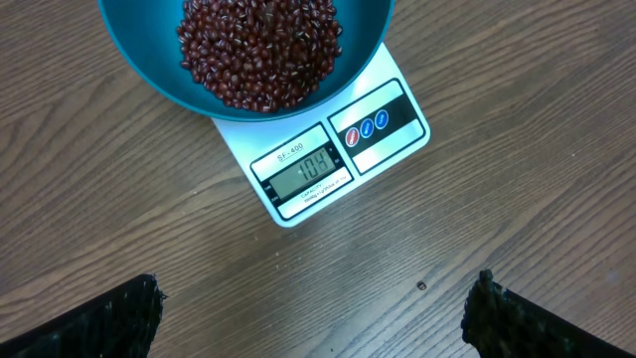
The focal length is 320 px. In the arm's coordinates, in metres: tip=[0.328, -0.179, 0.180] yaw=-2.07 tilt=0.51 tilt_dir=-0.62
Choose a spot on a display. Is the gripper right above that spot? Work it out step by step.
Display: at (314, 165)
Spot straight below the gripper: (304, 228)
Gap right in the image ~ 0.007 m
Gap up in the image ~ 0.054 m
Image right, in the arm's axes = (cos(yaw), sin(yaw)) = (cos(-2.07), sin(-2.07)) = (-0.479, -0.878)
Image up, in the arm's axes = (-sin(yaw), cos(yaw)) = (0.878, -0.479)
Move = gap right * image right + gap up * image up = 0.007 * (-0.479, -0.878) + 0.054 * (0.878, -0.479) = (0.044, -0.032) m
Target = tip + move = (0.328, -0.179) + (0.044, -0.032) = (0.372, -0.211) m
Length of the move = sqrt(0.044**2 + (-0.032)**2) = 0.054 m
Lined up (within 0.02 m)? 0.054 >= 0.02, so no
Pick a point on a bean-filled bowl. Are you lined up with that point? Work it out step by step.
Bean-filled bowl: at (250, 60)
Spot straight below the gripper: (304, 228)
Gap right in the image ~ -0.039 m
Gap up in the image ~ 0.122 m
Image right, in the arm's axes = (cos(yaw), sin(yaw)) = (cos(-2.07), sin(-2.07)) = (-0.479, -0.878)
Image up, in the arm's axes = (-sin(yaw), cos(yaw)) = (0.878, -0.479)
Move = gap right * image right + gap up * image up = -0.039 * (-0.479, -0.878) + 0.122 * (0.878, -0.479) = (0.126, -0.024) m
Target = tip + move = (0.328, -0.179) + (0.126, -0.024) = (0.454, -0.203) m
Length of the move = sqrt(0.126**2 + (-0.024)**2) = 0.128 m
Lined up (within 0.02 m)? 0.128 >= 0.02, so no
